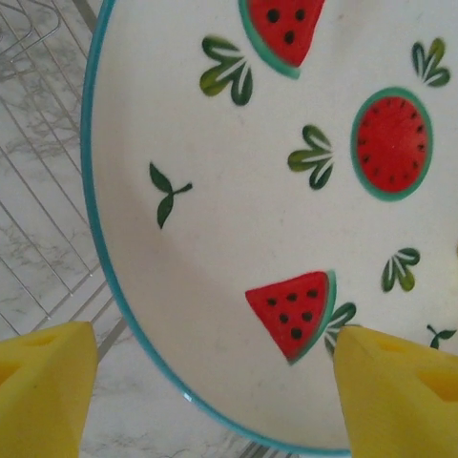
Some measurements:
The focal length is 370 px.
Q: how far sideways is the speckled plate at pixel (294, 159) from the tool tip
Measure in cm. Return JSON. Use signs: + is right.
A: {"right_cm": 2.5}
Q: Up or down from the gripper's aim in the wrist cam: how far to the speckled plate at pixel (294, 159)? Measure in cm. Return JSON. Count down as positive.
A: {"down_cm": -3.0}
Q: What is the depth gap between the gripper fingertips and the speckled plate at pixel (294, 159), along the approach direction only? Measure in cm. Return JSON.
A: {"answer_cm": 5.4}
